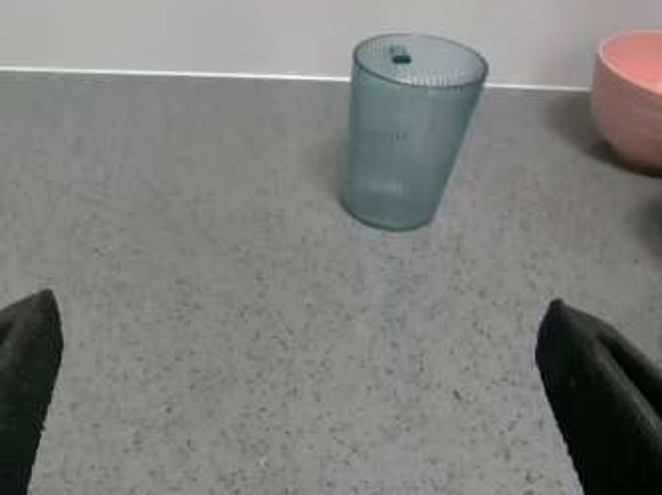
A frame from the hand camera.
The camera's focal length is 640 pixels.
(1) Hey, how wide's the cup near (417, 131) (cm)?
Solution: 7.3
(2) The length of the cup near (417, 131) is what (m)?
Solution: 0.138
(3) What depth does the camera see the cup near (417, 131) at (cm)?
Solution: 39.2
